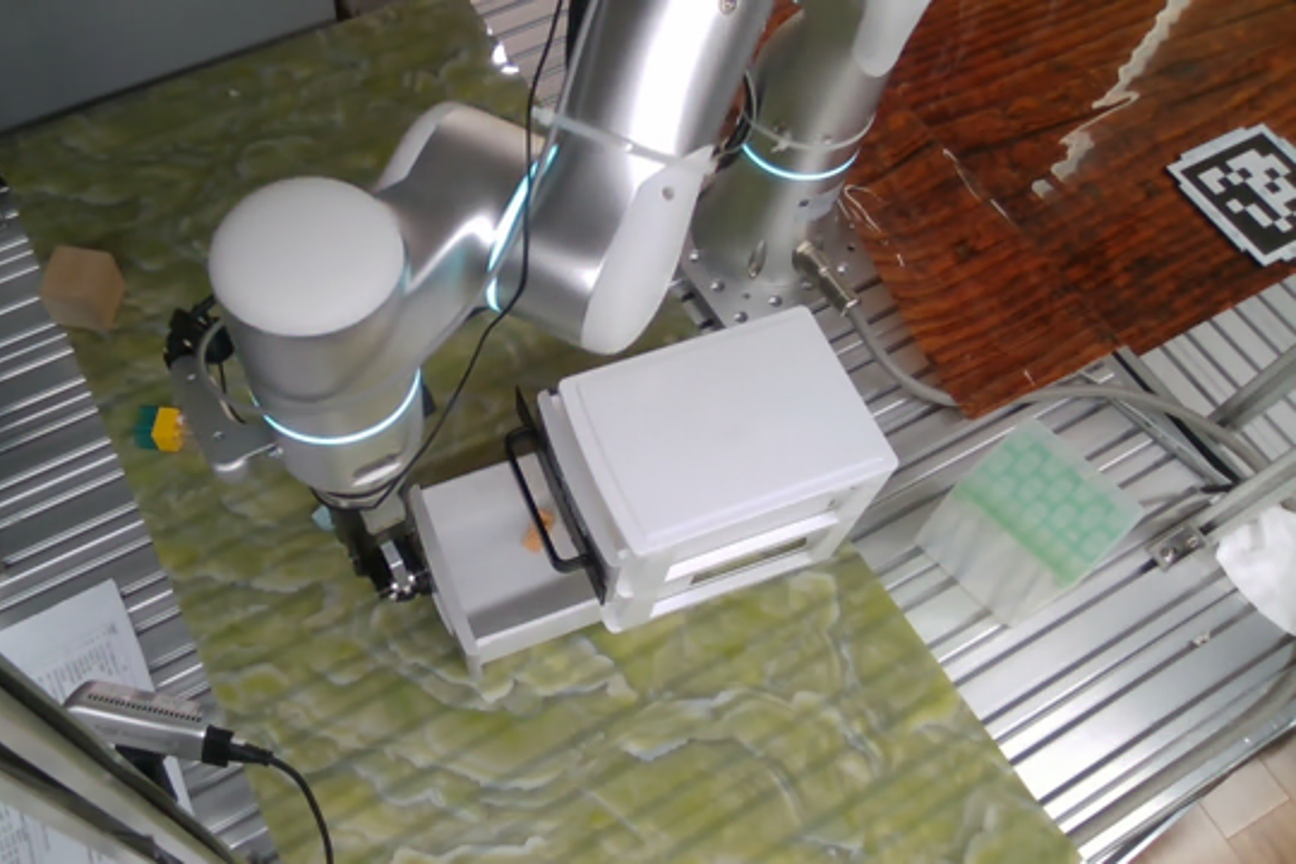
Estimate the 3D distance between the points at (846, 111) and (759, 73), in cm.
8.9
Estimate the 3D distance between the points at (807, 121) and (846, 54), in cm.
8.4
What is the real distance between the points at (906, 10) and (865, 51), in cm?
5.0
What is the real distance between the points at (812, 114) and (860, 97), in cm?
4.3
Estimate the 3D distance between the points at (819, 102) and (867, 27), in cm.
9.9
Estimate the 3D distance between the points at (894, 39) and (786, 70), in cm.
10.1
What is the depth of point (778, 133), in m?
1.04
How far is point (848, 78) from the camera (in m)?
0.97
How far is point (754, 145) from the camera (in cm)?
108.1
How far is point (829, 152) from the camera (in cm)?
105.2
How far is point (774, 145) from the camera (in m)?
1.06
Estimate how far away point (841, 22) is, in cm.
91.7
